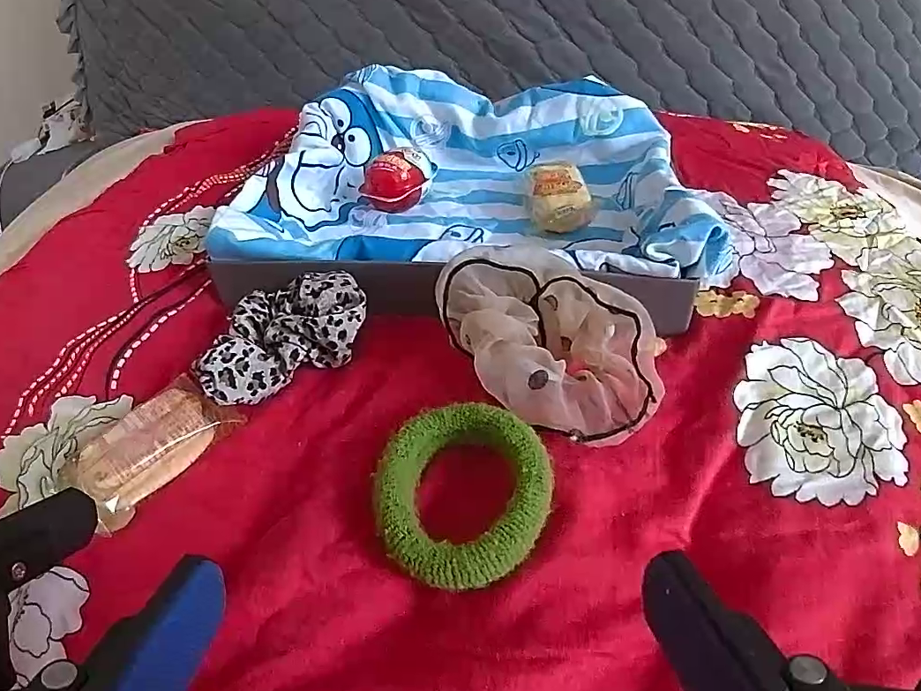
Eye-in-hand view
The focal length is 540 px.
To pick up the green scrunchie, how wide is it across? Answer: 6.8 centimeters
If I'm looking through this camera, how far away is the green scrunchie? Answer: 19.0 centimeters
